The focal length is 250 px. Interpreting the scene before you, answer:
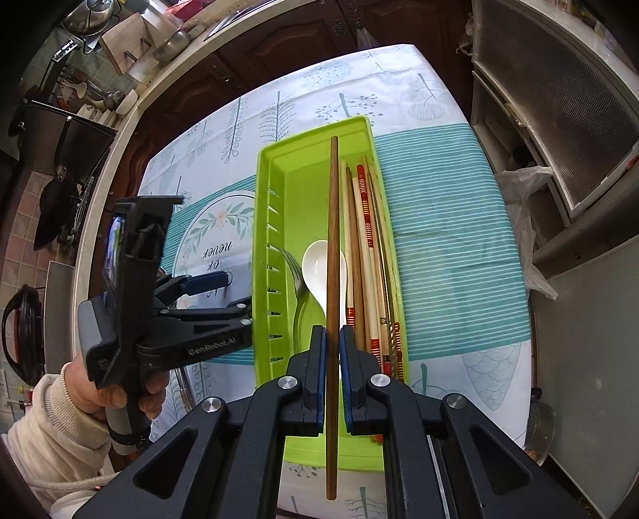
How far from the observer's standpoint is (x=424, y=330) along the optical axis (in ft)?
0.595

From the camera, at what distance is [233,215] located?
298mm

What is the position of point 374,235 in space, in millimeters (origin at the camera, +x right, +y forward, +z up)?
(47, 209, 21)

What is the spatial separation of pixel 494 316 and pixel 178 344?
0.760 ft

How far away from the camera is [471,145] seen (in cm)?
20.2

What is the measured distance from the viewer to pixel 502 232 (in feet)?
0.567

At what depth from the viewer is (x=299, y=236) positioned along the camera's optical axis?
24.4 centimetres

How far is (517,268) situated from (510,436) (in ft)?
0.496

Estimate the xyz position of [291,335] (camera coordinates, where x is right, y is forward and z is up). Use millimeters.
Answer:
(-26, 218, -70)

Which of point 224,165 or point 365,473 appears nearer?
point 365,473

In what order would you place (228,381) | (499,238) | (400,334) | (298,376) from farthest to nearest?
1. (228,381)
2. (499,238)
3. (400,334)
4. (298,376)

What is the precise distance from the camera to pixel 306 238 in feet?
0.791

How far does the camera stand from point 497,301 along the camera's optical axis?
0.162m

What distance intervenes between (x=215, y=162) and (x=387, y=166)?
10.82 inches

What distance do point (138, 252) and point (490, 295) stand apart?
25.0 centimetres

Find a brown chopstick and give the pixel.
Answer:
(332, 224)

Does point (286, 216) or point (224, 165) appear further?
point (224, 165)

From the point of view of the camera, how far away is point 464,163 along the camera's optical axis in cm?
20.1
